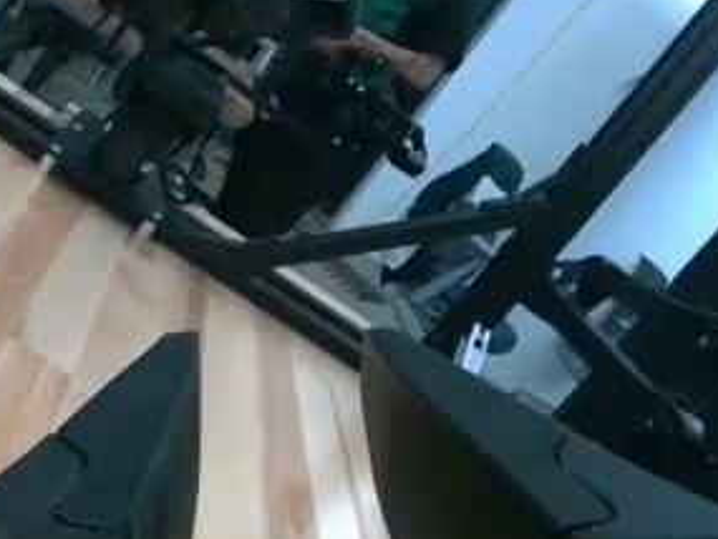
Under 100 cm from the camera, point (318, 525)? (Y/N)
Y
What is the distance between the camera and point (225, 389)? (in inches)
23.2
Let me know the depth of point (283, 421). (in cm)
61.2
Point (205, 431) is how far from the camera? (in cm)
51.5
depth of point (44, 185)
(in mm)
674
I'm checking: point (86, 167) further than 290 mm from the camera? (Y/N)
Y
